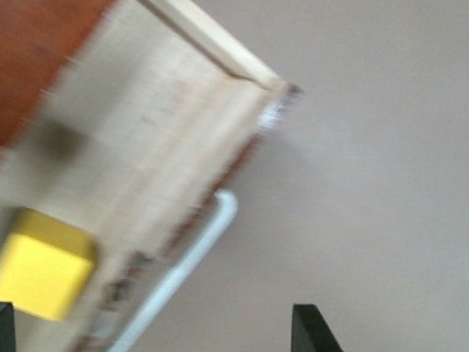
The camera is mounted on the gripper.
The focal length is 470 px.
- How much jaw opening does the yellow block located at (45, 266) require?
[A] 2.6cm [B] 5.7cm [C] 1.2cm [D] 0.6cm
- B
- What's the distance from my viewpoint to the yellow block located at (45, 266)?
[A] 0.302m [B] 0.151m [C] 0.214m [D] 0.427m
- A
